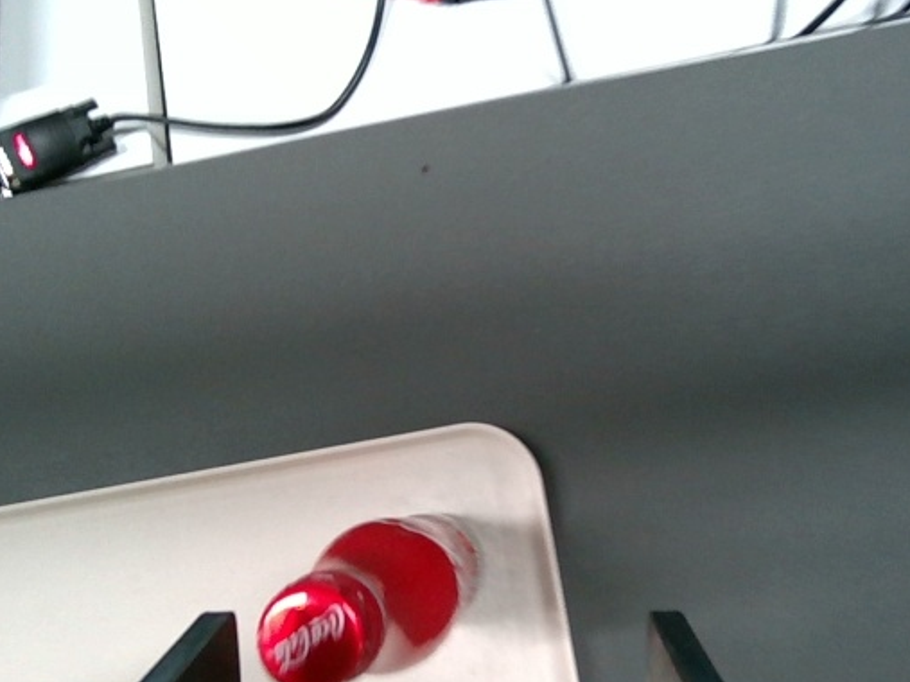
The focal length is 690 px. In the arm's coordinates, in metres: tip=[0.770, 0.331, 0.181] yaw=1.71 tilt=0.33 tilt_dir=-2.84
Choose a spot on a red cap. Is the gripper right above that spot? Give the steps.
Red cap: pixel (322, 630)
Spot straight below the gripper: (469, 588)
Offset right in the image ≈ -0.027 m
Offset up in the image ≈ -0.001 m
Image right, in the arm's axes = (cos(yaw), sin(yaw)) = (cos(1.71), sin(1.71)) = (-0.139, 0.990)
Image up, in the arm's axes = (-sin(yaw), cos(yaw)) = (-0.990, -0.139)
Move = offset right × image right + offset up × image up = -0.027 × (-0.139, 0.990) + (-0.001) × (-0.990, -0.139) = (0.005, -0.027) m
New position = tip + move = (0.770, 0.331) + (0.005, -0.027) = (0.775, 0.304) m
Length of the move = √(0.005² + (-0.027)²) = 0.027 m
Lined up (within 0.02 m)? 0.027 ≥ 0.02, so no
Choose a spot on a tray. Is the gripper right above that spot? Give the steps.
Tray: pixel (78, 585)
Spot straight below the gripper: (469, 588)
Offset right in the image ≈ -0.205 m
Offset up in the image ≈ -0.004 m
Image right, in the arm's axes = (cos(yaw), sin(yaw)) = (cos(1.71), sin(1.71)) = (-0.139, 0.990)
Image up, in the arm's axes = (-sin(yaw), cos(yaw)) = (-0.990, -0.139)
Move = offset right × image right + offset up × image up = -0.205 × (-0.139, 0.990) + (-0.004) × (-0.990, -0.139) = (0.032, -0.202) m
New position = tip + move = (0.770, 0.331) + (0.032, -0.202) = (0.802, 0.129) m
Length of the move = √(0.032² + (-0.202)²) = 0.205 m
Lined up (within 0.02 m)? 0.205 ≥ 0.02, so no
